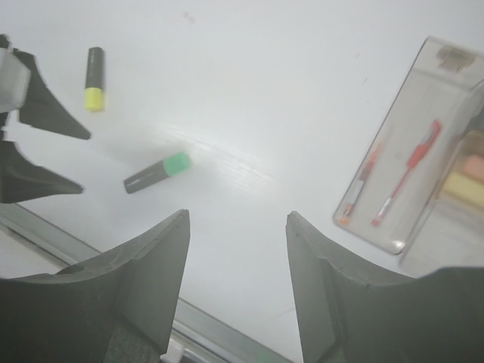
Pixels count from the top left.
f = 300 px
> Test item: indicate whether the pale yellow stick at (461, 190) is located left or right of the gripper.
Right
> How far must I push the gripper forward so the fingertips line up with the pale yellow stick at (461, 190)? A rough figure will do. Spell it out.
One hundred twenty-six millimetres
